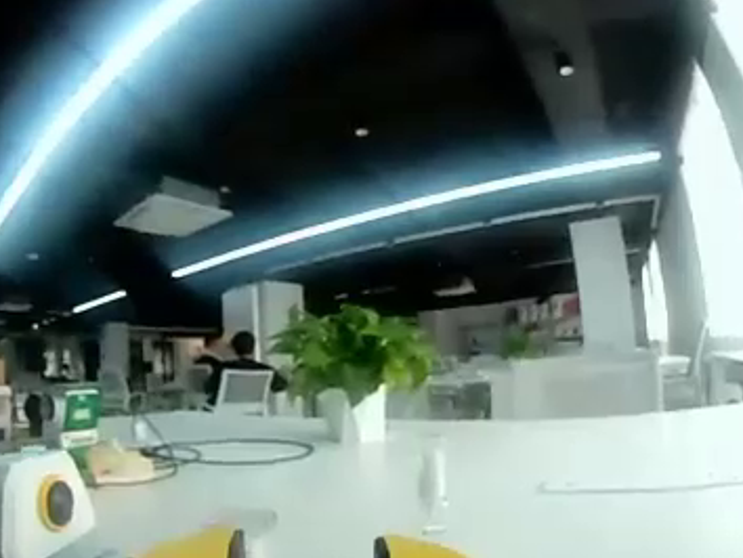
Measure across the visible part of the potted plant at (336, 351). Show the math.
Physical size ≈ 26.7 cm
Edges: (292, 318), (384, 387)
Apparent size = √((384 − 292)² + (387 − 318)²) = 115 px
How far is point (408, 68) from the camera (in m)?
2.40
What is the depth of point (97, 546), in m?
0.20
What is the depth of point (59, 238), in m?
4.23
